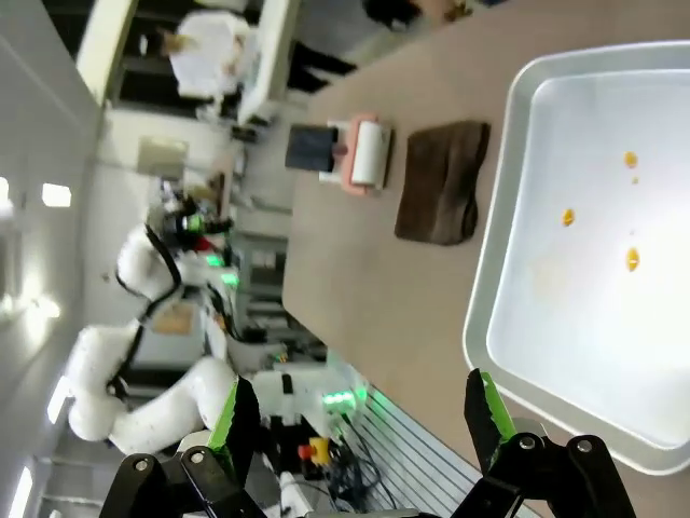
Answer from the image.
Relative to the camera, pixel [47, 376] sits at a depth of 322 cm.
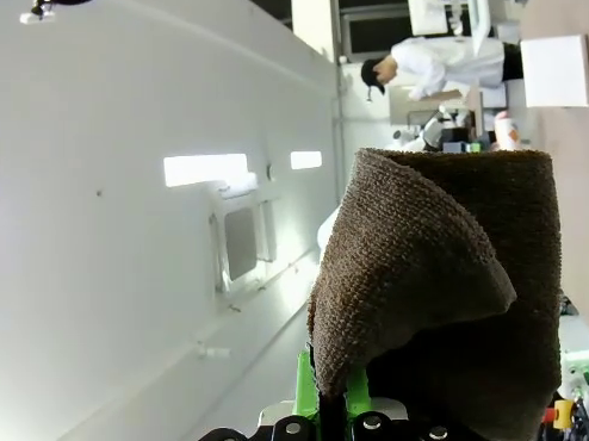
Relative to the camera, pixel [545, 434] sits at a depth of 89 cm.
